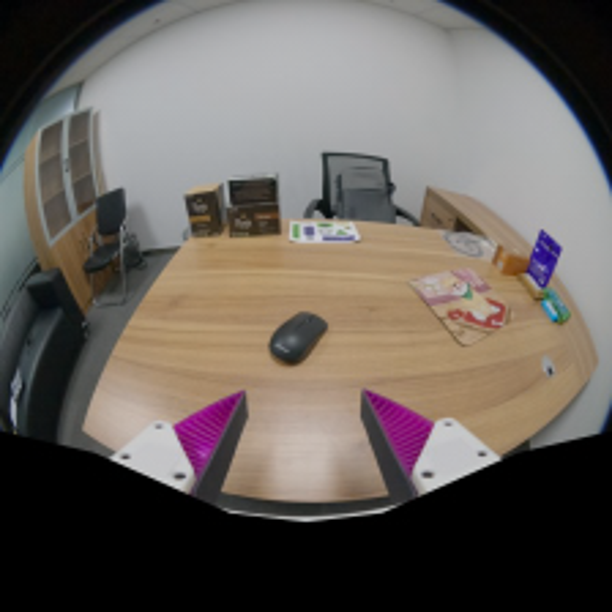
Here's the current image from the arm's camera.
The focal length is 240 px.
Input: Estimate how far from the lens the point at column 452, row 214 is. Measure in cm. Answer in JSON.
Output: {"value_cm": 105.8}
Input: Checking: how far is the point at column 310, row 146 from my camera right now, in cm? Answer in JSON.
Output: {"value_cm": 141.8}
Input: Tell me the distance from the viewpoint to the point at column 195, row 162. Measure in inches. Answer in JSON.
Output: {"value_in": 57.1}
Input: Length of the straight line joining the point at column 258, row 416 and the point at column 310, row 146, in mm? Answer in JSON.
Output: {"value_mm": 1700}
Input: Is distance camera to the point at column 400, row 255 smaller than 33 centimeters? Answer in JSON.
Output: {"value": false}
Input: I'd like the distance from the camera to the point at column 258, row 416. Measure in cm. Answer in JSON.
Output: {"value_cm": 28.8}
